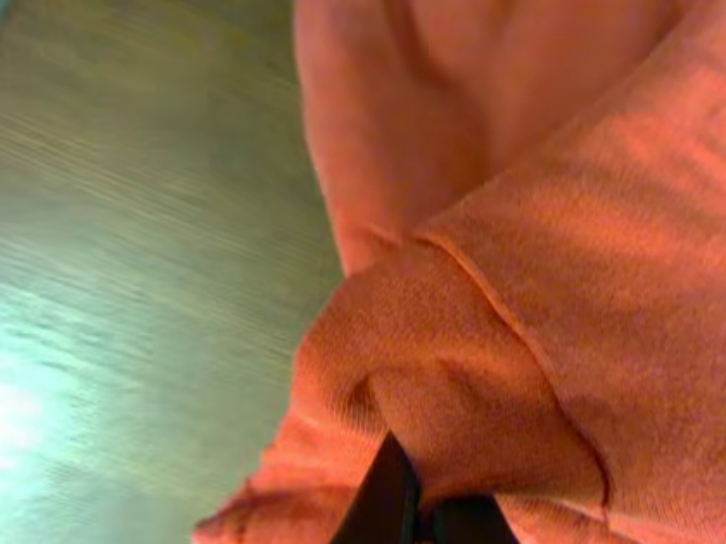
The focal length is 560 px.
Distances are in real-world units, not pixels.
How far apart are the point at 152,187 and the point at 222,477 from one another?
11.5 cm

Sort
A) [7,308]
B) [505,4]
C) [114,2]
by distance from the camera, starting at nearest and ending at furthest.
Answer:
1. [505,4]
2. [114,2]
3. [7,308]

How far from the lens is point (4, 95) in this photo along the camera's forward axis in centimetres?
21.8

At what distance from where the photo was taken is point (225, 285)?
8.58 inches

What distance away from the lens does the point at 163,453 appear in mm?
230

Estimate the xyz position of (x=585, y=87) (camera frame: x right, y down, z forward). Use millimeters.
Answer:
(77, -64, 185)

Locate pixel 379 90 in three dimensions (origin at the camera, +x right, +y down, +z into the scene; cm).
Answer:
(0.6, -6.2, 19.1)

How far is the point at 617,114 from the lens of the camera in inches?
7.08

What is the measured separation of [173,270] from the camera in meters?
0.220

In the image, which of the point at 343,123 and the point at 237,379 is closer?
the point at 343,123

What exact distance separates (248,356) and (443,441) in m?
0.147

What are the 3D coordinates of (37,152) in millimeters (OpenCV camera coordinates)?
(-119, -44, 220)

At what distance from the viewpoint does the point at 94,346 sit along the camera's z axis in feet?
0.747

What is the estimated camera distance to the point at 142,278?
0.222 metres

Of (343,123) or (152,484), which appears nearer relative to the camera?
(343,123)

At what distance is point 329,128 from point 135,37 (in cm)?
8.0

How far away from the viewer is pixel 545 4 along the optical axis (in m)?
0.182

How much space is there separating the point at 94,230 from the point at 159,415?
0.245 feet

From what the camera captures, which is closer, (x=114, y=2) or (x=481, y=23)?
(x=481, y=23)

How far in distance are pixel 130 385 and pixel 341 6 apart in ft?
0.529

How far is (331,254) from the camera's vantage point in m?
0.211

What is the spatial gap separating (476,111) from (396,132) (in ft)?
0.095

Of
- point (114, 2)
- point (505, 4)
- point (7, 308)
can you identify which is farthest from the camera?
point (7, 308)
